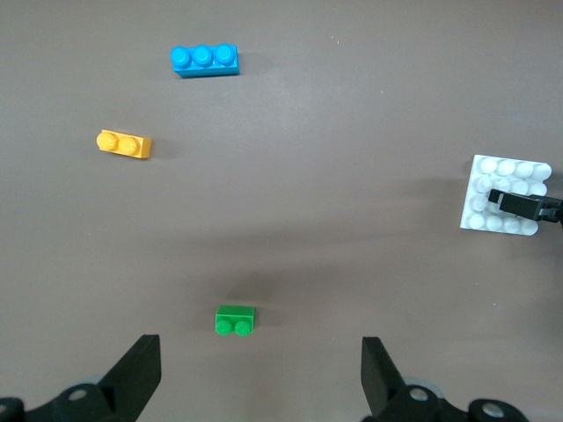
camera to the yellow block distance pls
1: 2331 millimeters
2: 1085 millimeters
3: 235 millimeters
4: 505 millimeters
4
The green brick — depth?
1: 941 millimeters
2: 562 millimeters
2
To grasp the green brick, what opening width is needed?
1: 32 millimeters
2: 62 millimeters
3: 226 millimeters
4: 118 millimeters
2
